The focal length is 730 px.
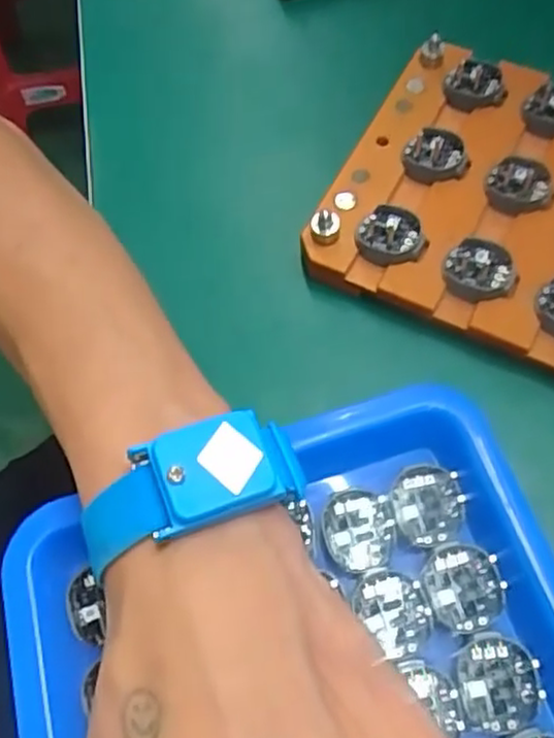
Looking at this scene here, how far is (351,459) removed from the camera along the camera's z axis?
26.9cm

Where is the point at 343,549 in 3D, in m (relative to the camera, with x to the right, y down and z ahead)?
(0.023, 0.062, 0.258)

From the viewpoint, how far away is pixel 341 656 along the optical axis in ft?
0.638

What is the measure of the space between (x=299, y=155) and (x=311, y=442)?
0.234m

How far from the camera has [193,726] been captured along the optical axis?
0.176 metres

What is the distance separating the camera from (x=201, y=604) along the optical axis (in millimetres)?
187

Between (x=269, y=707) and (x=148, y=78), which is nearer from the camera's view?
(x=269, y=707)

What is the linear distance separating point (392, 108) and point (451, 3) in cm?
12.4

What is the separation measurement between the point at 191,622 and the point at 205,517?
2.5 centimetres

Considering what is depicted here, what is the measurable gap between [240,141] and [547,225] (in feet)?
0.647

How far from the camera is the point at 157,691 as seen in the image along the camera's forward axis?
0.606ft

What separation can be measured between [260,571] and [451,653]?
8.4 cm

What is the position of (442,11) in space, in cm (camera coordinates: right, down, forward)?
(9.7, -21.1, 41.3)

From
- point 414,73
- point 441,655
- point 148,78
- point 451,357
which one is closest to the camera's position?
point 441,655

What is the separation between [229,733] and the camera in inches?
6.79

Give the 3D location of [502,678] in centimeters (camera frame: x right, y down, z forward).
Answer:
(7.2, 9.8, 23.8)

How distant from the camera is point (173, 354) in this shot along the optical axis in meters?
0.247

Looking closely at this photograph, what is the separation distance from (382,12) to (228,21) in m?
0.089

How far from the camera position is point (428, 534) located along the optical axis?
10.19 inches

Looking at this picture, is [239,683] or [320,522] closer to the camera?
[239,683]

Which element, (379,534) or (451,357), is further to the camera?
(451,357)

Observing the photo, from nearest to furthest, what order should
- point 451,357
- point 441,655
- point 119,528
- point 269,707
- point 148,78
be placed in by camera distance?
point 269,707, point 119,528, point 441,655, point 451,357, point 148,78

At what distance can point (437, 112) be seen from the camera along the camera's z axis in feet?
1.125
